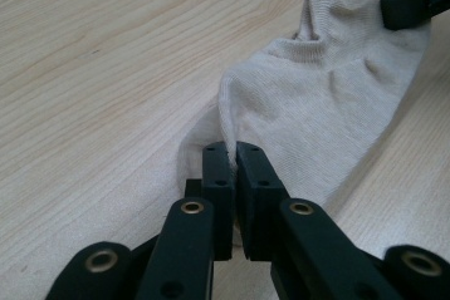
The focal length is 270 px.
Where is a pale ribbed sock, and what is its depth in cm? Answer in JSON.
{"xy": [309, 97], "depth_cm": 15.5}
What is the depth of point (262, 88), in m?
0.14
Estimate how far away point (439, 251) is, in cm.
13.3
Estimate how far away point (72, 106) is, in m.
0.17
